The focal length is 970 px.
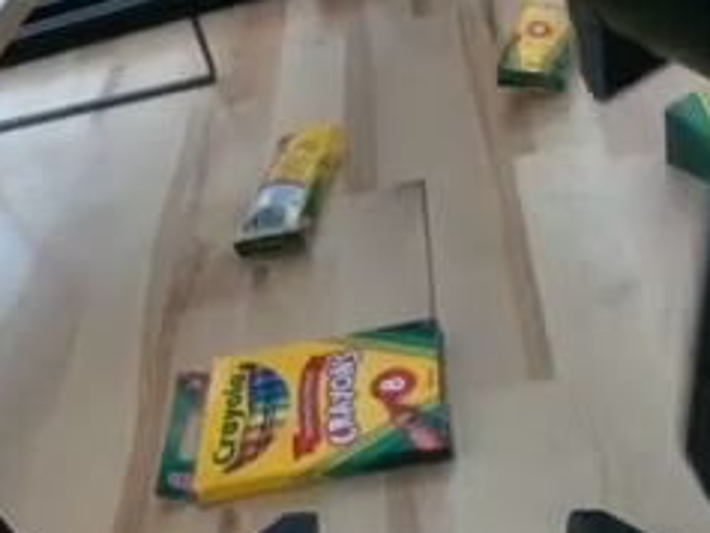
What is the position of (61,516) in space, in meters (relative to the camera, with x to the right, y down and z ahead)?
(-0.118, 0.100, 0.381)

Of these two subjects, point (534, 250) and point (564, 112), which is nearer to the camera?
point (534, 250)

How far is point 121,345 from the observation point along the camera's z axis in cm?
45.9

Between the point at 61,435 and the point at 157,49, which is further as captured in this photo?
the point at 157,49

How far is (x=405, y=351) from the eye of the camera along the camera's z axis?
387 millimetres

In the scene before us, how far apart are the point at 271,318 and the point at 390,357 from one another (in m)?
0.08

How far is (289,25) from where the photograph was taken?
27.27 inches

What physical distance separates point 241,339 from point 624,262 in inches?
6.71

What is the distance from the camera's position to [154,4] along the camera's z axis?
754 mm

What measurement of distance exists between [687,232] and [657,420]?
0.350 ft

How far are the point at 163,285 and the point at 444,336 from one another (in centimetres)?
15.9

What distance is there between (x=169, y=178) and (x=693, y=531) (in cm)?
37.2

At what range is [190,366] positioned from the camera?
0.43 metres

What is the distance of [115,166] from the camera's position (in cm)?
60.0

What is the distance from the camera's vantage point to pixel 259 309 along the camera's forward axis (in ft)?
1.48

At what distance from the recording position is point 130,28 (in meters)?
0.76

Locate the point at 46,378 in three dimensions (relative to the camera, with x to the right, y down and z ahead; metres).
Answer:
(-0.145, 0.053, 0.453)

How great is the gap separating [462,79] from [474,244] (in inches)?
6.03

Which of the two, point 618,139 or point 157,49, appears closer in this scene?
point 618,139

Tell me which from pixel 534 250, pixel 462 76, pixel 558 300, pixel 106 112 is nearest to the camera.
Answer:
pixel 558 300

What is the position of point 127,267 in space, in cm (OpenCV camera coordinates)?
(-11.9, 0.2, 51.0)

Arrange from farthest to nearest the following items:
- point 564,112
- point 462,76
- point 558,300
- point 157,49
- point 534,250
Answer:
point 157,49
point 462,76
point 564,112
point 534,250
point 558,300

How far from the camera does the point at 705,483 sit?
138 mm
